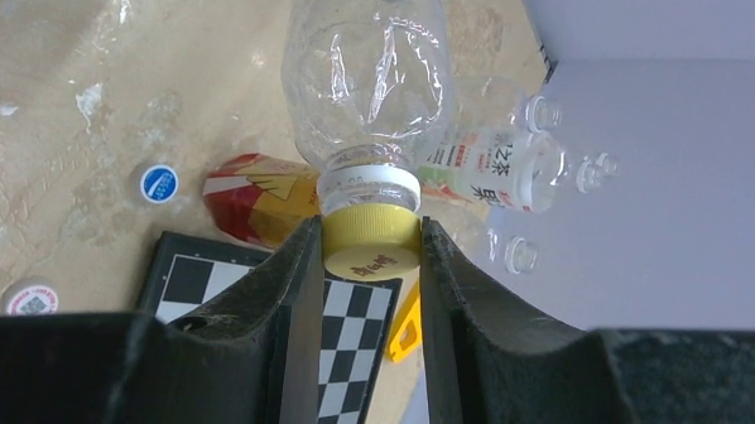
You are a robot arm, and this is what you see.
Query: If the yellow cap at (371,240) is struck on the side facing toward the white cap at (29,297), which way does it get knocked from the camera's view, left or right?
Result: right
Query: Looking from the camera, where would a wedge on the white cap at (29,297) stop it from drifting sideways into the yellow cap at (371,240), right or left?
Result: right
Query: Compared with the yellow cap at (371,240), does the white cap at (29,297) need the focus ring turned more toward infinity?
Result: yes
